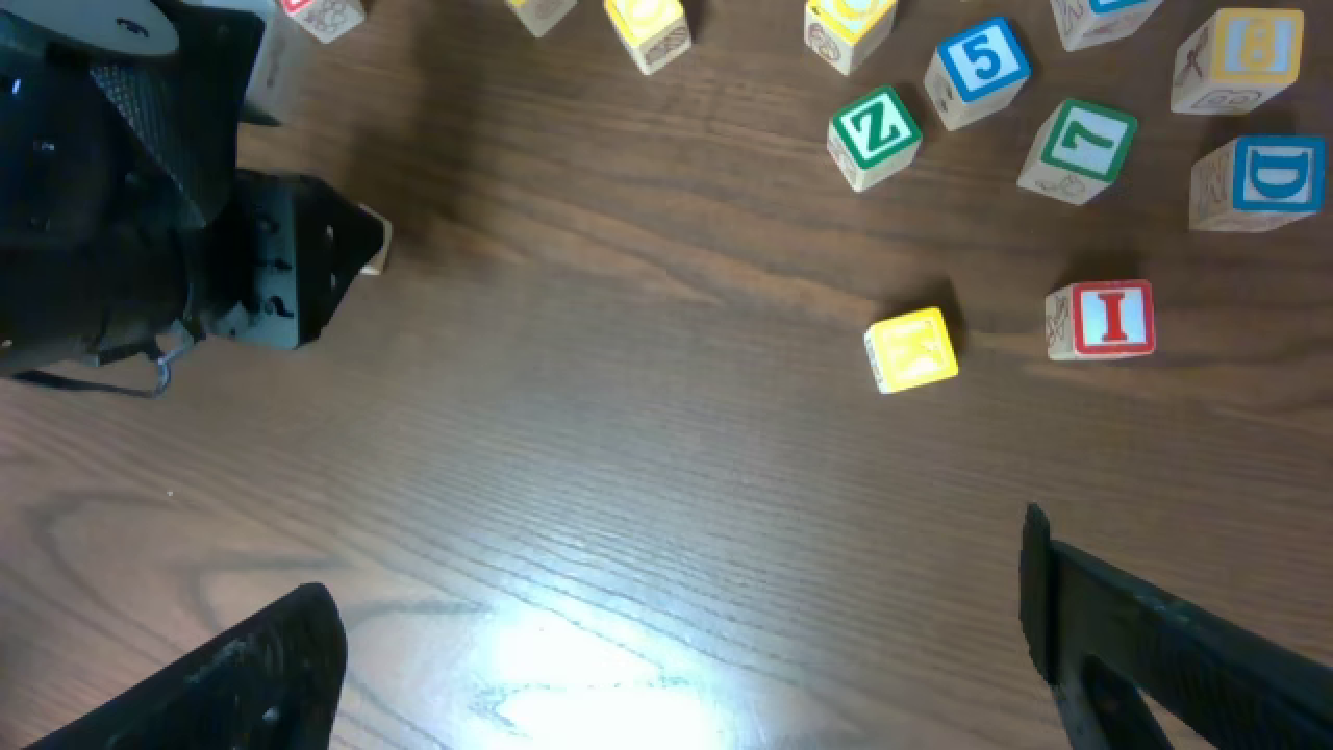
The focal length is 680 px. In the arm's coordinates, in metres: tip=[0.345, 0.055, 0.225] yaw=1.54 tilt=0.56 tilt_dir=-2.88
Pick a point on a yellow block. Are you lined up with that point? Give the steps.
Yellow block: pixel (1261, 34)
Where the gripper would land: (749, 496)
Gap right in the image ≈ 0.207 m
Gap up in the image ≈ 0.188 m
Image right, in the arm's axes = (cos(yaw), sin(yaw)) = (cos(1.54), sin(1.54)) = (0.031, 1.000)
Image up, in the arm's axes = (-sin(yaw), cos(yaw)) = (-1.000, 0.031)
Move = gap right * image right + gap up * image up = 0.207 * (0.031, 1.000) + 0.188 * (-1.000, 0.031) = (-0.182, 0.213) m
New position = tip + move = (0.345, 0.055) + (-0.182, 0.213) = (0.163, 0.268) m
Distance to move = sqrt((-0.182)^2 + 0.213^2) = 0.280 m
Lined up (within 0.02 m)? 0.280 >= 0.02, so no
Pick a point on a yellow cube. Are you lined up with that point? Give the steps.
Yellow cube: pixel (909, 346)
Where the gripper would land: (749, 496)
Gap right in the image ≈ 0.070 m
Gap up in the image ≈ 0.066 m
Image right, in the arm's axes = (cos(yaw), sin(yaw)) = (cos(1.54), sin(1.54)) = (0.031, 1.000)
Image up, in the arm's axes = (-sin(yaw), cos(yaw)) = (-1.000, 0.031)
Move = gap right * image right + gap up * image up = 0.070 * (0.031, 1.000) + 0.066 * (-1.000, 0.031) = (-0.064, 0.072) m
New position = tip + move = (0.345, 0.055) + (-0.064, 0.072) = (0.281, 0.127) m
Distance to move = sqrt((-0.064)^2 + 0.072^2) = 0.096 m
Lined up (within 0.02 m)? 0.096 >= 0.02, so no
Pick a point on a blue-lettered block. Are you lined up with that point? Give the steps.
Blue-lettered block: pixel (979, 73)
Where the gripper would land: (749, 496)
Gap right in the image ≈ 0.102 m
Gap up in the image ≈ 0.182 m
Image right, in the arm's axes = (cos(yaw), sin(yaw)) = (cos(1.54), sin(1.54)) = (0.031, 1.000)
Image up, in the arm's axes = (-sin(yaw), cos(yaw)) = (-1.000, 0.031)
Move = gap right * image right + gap up * image up = 0.102 * (0.031, 1.000) + 0.182 * (-1.000, 0.031) = (-0.179, 0.108) m
New position = tip + move = (0.345, 0.055) + (-0.179, 0.108) = (0.166, 0.163) m
Distance to move = sqrt((-0.179)^2 + 0.108^2) = 0.209 m
Lined up (within 0.02 m)? 0.209 >= 0.02, so no
